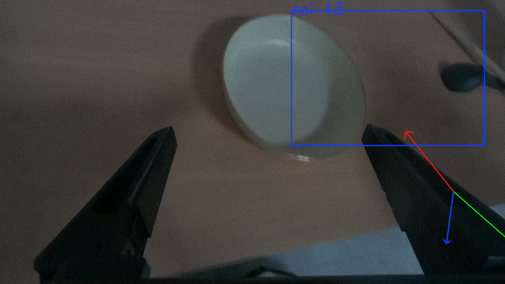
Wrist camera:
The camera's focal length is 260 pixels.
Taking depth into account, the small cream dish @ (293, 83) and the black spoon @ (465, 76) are 253 millimetres apart.
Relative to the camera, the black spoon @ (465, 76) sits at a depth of 332 millimetres.
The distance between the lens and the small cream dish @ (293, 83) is 252 millimetres.
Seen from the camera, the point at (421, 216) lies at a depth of 85 millimetres.
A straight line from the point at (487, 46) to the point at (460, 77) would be 156 millimetres long.
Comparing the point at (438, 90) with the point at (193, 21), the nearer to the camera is the point at (193, 21).
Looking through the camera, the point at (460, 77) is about 333 millimetres away.
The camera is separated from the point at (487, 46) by 416 millimetres.
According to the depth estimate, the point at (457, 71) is 334 millimetres from the camera.
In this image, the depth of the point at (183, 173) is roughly 196 millimetres.
